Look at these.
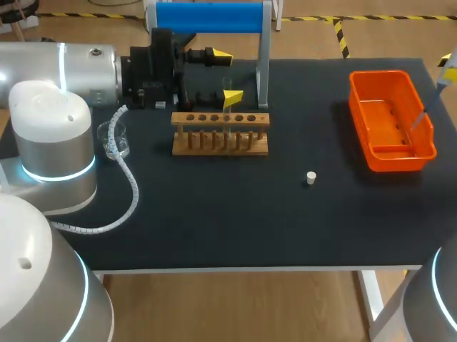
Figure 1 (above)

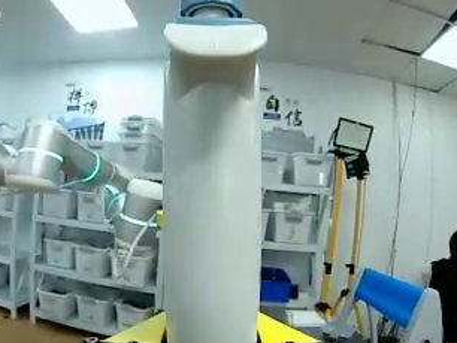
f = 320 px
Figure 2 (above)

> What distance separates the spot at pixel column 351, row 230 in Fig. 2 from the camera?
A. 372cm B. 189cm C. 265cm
C.
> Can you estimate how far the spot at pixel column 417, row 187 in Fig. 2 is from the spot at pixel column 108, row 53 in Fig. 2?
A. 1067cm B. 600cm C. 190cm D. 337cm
D.
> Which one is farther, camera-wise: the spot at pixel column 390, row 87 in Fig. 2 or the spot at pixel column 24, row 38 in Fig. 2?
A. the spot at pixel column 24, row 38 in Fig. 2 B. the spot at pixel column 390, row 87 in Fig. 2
B.
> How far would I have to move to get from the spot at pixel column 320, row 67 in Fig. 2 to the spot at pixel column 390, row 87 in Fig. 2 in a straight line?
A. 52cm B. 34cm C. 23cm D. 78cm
D.
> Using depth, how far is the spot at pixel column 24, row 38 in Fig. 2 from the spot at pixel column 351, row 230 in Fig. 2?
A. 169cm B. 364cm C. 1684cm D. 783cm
B.
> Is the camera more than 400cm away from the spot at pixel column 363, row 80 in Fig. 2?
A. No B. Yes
A.
